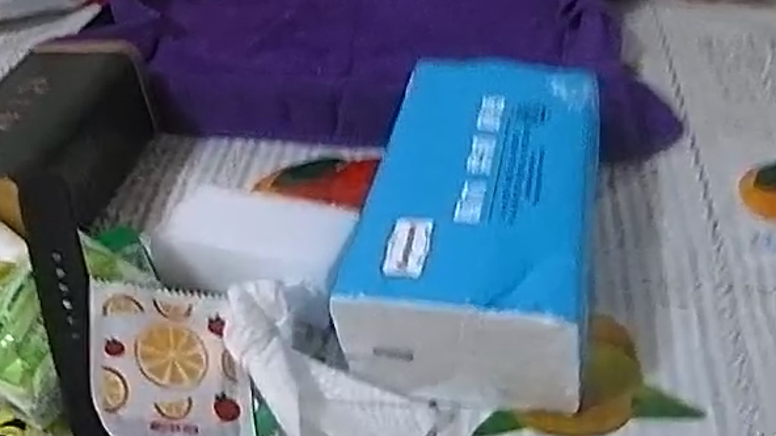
An arrow drawn on the photo from the white tissue at pixel 342,423 to the blue tissue pack at pixel 459,282 points which way horizontally, left or right?
[A] right
[B] left

A

To list the fruit-print wipe packet at pixel 167,382 after the blue tissue pack at pixel 459,282 when naming things across the image from one edge to the other, which edge, right or left, do you begin at?
[A] left
[B] right

B

If the fruit-print wipe packet at pixel 167,382 were pushed a little toward the right edge of the frame, would it get farther from the centre?
[A] no
[B] yes

A

Would the NumPy slice img[:, img.shape[1] // 2:] include the part of the purple towel at pixel 262,33?
[A] yes
[B] no

B

